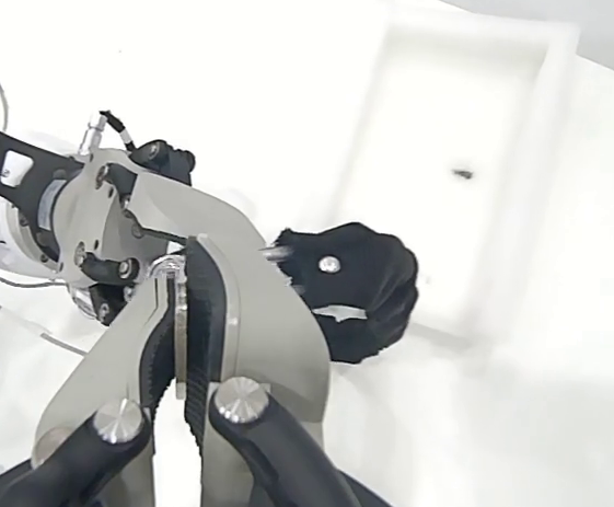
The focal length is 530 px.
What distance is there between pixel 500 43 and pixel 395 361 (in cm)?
27.1

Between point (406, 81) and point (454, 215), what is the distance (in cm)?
12.7

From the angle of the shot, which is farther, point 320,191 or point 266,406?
point 320,191

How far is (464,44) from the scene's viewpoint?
472 mm

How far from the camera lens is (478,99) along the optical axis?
471 mm

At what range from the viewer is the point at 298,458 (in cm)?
7.5

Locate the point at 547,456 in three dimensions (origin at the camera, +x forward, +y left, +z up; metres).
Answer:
(0.413, -0.174, -0.148)

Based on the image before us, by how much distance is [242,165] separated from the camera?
1.645 feet

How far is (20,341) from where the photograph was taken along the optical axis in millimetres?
486

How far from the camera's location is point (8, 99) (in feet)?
1.822

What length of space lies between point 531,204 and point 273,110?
23.8 centimetres

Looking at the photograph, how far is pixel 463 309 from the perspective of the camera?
17.08 inches

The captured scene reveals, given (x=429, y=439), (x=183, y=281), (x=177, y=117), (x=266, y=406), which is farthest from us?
(x=177, y=117)

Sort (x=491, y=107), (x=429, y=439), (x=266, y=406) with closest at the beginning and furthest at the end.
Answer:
(x=266, y=406) < (x=429, y=439) < (x=491, y=107)

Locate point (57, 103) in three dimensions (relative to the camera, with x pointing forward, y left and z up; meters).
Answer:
(0.546, 0.278, 0.170)

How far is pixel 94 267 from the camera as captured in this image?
0.741 feet

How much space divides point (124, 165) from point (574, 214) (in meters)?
0.364

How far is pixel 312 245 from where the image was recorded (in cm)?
20.8

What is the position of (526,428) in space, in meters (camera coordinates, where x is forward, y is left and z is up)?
(0.419, -0.161, -0.130)

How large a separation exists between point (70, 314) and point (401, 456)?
1.076ft

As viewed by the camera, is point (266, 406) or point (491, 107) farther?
point (491, 107)

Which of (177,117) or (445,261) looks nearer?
(445,261)

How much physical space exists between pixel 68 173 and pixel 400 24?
0.331 metres
